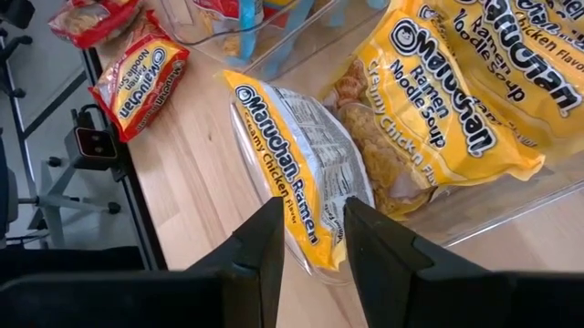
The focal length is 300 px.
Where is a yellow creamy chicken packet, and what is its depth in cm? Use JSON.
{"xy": [301, 169], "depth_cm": 17.5}
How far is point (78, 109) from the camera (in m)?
0.403
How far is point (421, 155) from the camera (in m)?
0.193
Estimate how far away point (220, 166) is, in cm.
33.4
